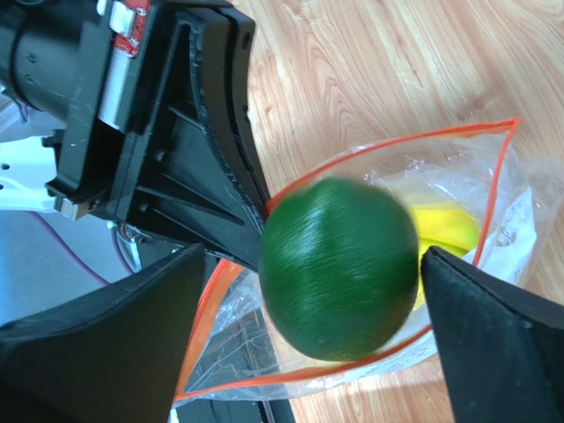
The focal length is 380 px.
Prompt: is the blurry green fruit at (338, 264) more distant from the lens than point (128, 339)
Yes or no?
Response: Yes

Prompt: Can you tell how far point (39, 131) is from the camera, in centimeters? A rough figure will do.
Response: Roughly 65 centimeters

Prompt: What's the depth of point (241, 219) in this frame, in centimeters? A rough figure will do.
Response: Roughly 18 centimeters

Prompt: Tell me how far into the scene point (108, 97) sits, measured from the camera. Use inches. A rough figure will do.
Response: Roughly 6 inches

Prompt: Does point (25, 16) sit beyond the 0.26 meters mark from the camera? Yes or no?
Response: No

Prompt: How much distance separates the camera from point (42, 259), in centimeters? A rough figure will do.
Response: Roughly 63 centimeters

